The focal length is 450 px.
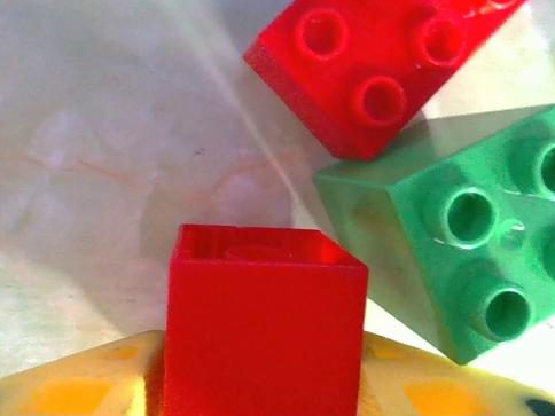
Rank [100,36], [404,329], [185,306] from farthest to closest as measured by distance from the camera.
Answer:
1. [404,329]
2. [100,36]
3. [185,306]

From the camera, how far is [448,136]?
0.081 meters

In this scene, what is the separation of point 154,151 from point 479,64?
0.262ft

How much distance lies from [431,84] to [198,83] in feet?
0.155

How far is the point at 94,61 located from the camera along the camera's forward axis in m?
0.090

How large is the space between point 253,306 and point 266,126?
0.046m

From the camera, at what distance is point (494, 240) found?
7.2 centimetres

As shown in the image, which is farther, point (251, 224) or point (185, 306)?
point (251, 224)

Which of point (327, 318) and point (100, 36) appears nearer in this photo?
point (327, 318)

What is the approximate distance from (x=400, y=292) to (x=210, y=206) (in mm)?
43

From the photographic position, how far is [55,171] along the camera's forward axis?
0.300 feet

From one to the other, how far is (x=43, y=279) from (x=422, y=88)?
3.41 inches

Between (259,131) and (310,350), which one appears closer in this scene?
(310,350)

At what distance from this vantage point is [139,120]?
0.308 feet

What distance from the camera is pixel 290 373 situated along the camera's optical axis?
2.74 inches

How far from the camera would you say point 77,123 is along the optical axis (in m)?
0.091

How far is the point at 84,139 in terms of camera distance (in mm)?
92

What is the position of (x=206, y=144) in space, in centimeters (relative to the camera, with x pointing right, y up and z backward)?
(-1.6, 1.4, -9.8)

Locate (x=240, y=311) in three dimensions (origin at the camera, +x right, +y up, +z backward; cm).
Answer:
(-0.6, -1.5, -6.7)

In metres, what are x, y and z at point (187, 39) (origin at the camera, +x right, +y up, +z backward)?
(-0.019, 0.036, -0.094)

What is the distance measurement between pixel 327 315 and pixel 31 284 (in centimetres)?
6.4

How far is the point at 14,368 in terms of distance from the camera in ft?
0.310

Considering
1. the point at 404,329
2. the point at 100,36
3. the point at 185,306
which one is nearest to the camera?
the point at 185,306
